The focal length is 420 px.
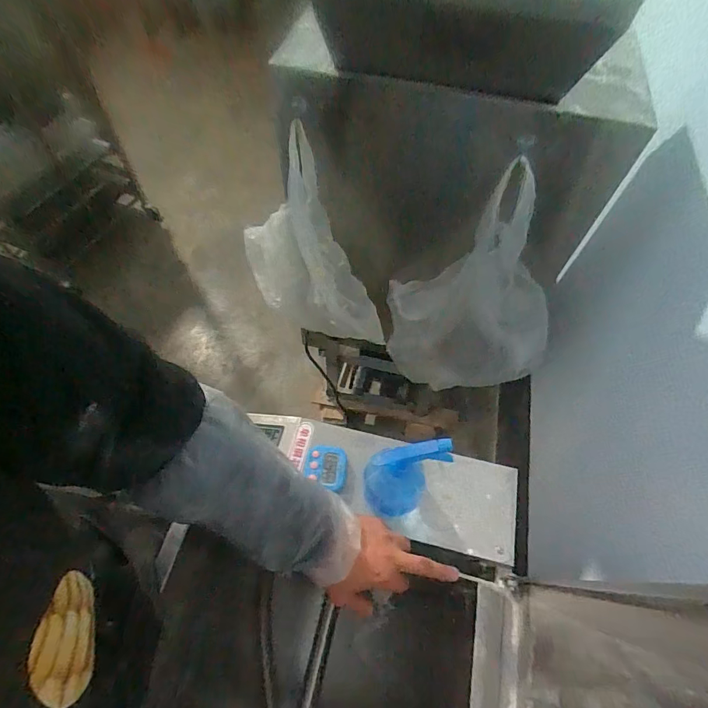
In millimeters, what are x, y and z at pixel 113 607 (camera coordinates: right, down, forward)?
(-244, 257, 426)

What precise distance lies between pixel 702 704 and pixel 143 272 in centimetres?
234.9

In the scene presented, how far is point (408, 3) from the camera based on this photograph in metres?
0.391

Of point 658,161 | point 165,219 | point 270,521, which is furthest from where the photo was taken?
point 165,219

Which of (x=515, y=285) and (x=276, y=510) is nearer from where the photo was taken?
(x=276, y=510)

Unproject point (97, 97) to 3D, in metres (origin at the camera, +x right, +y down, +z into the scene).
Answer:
(-1.201, -1.201, 1.967)

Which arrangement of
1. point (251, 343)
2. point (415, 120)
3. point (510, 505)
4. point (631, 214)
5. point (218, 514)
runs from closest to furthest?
point (218, 514)
point (510, 505)
point (415, 120)
point (631, 214)
point (251, 343)

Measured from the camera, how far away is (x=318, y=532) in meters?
0.447

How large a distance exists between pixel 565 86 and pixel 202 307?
5.643 ft

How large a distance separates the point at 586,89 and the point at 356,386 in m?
1.100

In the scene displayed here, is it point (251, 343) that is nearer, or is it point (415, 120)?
point (415, 120)

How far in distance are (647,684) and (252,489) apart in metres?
0.442

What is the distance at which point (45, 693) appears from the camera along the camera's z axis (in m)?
0.258

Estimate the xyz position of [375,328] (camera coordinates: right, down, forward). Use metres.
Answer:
(0.048, -0.057, 0.949)

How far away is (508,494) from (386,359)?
0.697 metres

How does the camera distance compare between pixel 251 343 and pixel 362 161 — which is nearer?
pixel 362 161

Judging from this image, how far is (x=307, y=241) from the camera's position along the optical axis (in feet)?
2.750

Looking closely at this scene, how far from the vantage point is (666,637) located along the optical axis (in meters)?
0.426

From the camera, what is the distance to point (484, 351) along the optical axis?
0.950 meters

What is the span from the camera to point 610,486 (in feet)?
2.975

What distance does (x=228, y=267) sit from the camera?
6.477 feet

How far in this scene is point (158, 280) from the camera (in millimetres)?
2120

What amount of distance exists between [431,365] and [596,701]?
2.155ft
